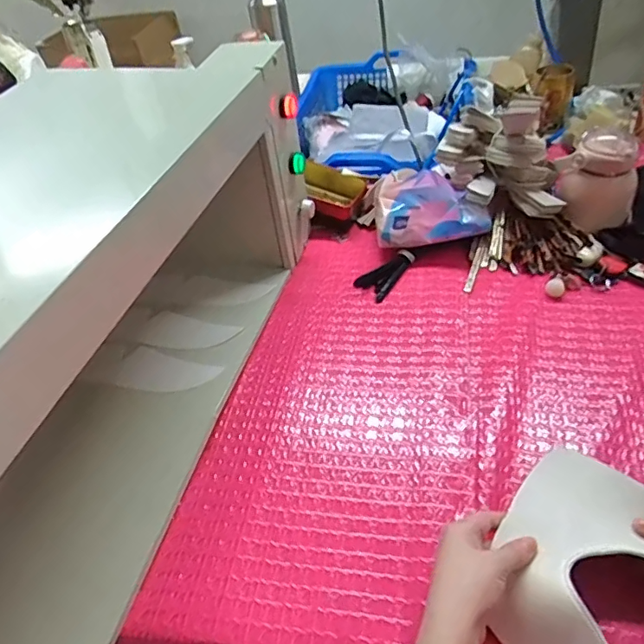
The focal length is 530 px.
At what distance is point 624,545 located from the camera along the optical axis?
1.311 feet

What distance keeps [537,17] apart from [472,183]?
0.442m

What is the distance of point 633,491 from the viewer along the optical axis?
0.427 metres

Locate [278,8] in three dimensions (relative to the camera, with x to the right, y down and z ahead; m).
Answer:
(-0.085, -0.613, 1.032)

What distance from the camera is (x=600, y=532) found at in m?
0.413

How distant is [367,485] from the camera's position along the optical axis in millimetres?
508

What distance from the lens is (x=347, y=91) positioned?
131.0cm

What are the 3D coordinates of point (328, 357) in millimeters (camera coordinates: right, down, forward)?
(8, 43, 635)

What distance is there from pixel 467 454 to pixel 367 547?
13.3cm

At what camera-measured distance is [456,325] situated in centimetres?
63.8

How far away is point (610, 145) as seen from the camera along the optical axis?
2.074ft

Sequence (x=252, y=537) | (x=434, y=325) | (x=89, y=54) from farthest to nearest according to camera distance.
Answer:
(x=89, y=54) > (x=434, y=325) > (x=252, y=537)

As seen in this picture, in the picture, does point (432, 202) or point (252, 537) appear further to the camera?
point (432, 202)

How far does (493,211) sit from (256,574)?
561mm

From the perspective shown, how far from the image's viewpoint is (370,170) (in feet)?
2.814

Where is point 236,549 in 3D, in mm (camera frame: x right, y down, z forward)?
(-77, 204, 475)

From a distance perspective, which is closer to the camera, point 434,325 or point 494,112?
point 434,325

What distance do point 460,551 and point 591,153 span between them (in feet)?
1.668

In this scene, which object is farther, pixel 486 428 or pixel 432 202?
pixel 432 202

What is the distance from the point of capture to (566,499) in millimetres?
431

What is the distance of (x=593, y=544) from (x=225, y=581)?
0.990 feet

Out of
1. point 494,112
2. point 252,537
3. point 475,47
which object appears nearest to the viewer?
point 252,537

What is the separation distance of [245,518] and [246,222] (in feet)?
1.286
